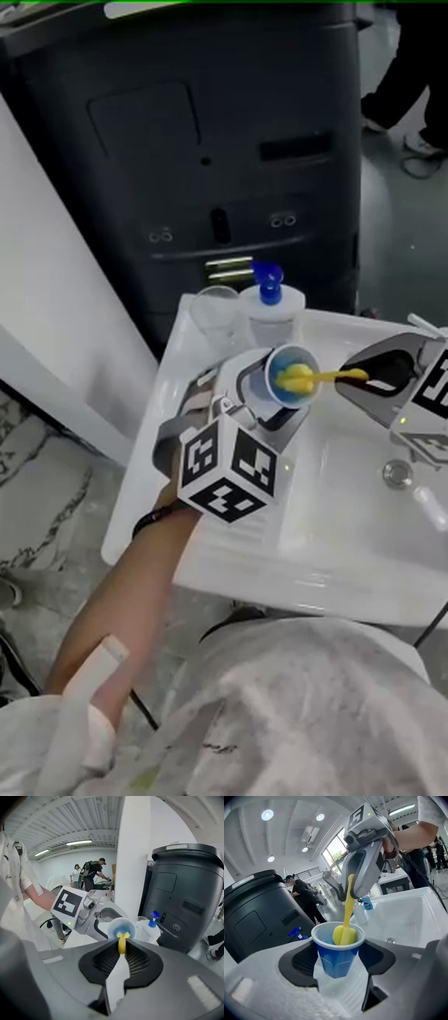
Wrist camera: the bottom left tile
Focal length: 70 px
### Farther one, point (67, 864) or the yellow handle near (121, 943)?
Point (67, 864).

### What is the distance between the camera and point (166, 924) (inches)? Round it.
14 in.

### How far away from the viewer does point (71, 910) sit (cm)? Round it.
14 cm.

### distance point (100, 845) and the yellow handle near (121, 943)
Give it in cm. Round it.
427 cm.

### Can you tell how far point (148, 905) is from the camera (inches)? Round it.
21 in.

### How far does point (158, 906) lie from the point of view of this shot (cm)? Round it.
42 cm.

